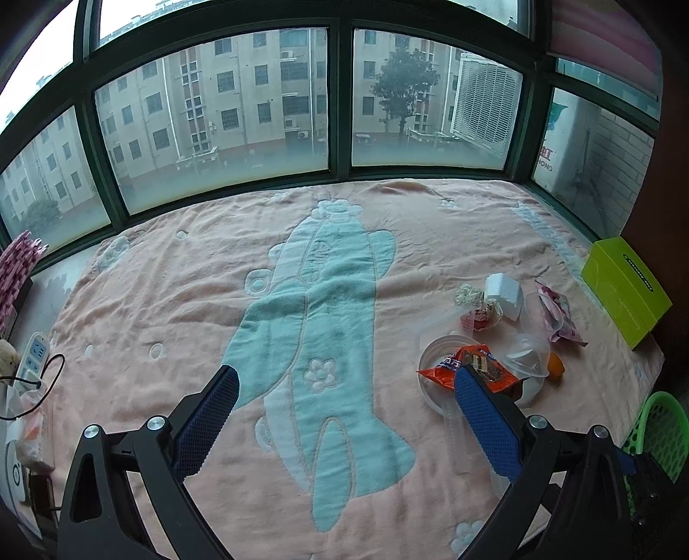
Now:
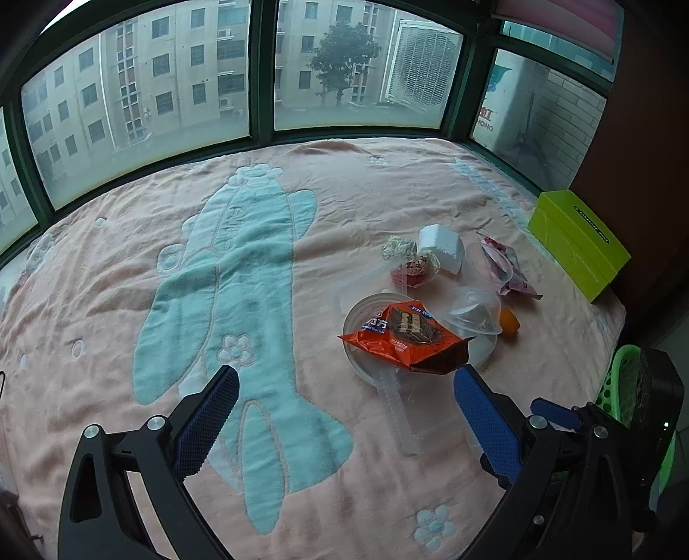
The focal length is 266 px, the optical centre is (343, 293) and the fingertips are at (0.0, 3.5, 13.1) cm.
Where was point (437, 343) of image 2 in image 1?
[500, 381]
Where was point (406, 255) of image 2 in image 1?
[475, 302]
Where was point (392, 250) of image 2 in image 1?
[464, 297]
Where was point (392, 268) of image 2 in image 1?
[463, 313]
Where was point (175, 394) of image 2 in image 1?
[259, 405]
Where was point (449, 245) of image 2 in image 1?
[511, 294]
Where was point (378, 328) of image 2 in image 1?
[452, 366]
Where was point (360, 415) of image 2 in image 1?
[424, 436]
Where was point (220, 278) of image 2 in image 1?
[308, 307]
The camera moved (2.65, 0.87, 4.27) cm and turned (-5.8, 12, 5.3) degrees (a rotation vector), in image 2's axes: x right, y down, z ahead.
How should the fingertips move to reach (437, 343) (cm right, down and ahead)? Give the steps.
Same point in image 1: (500, 381)
Lens distortion: too large to triangulate
Depth ≈ 16.4 cm
Right of the camera ≈ 6.1 cm
Down from the camera ≈ 3.3 cm
Offset = (right, down, depth) - fingertips = (6.1, 3.3, 16.4) - (0.0, 3.5, 13.1) = (6.1, -0.2, 3.3) cm
Would the fingertips close on that exact spot? no
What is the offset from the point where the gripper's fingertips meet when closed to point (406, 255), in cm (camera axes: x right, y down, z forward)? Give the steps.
Same point in image 1: (475, 302)
Lens distortion: too large to triangulate
Depth ≈ 26.7 cm
Right of the camera ≈ 6.5 cm
Down from the camera ≈ -3.9 cm
Offset = (right, down, depth) - fingertips = (6.5, -3.9, 26.7) - (0.0, 3.5, 13.1) = (6.5, -7.4, 13.6) cm
Would the fingertips close on that exact spot? no
